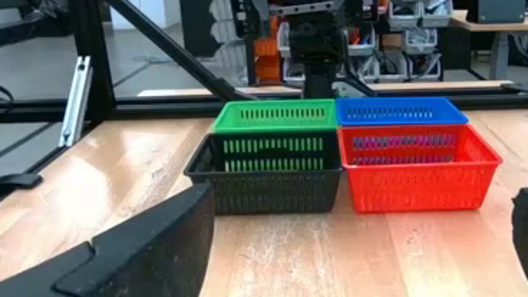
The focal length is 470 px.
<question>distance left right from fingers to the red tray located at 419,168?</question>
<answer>right 8.4 centimeters</answer>
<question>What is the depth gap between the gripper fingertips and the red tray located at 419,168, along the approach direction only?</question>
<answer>~29.2 centimeters</answer>
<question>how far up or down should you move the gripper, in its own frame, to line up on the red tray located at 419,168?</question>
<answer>down 13.3 centimeters</answer>
